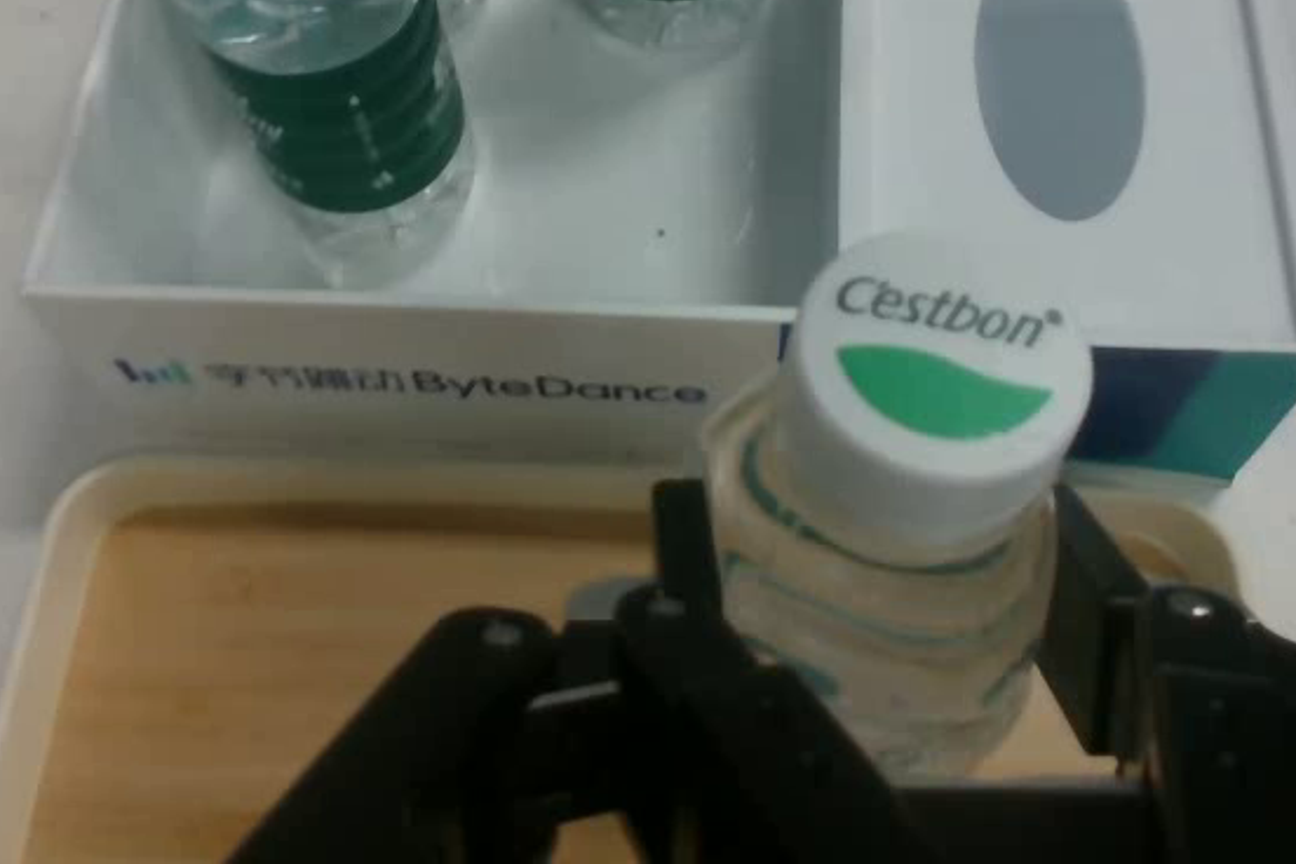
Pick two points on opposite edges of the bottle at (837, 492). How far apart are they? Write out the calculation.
Physical size ≈ 4.0 cm
Opposite edges: (706, 467), (1052, 534)
Apparent size = sqrt((1052 - 706)^2 + (534 - 467)^2) = 352 px
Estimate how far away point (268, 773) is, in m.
0.353
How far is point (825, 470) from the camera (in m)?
0.147
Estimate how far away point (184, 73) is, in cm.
41.2
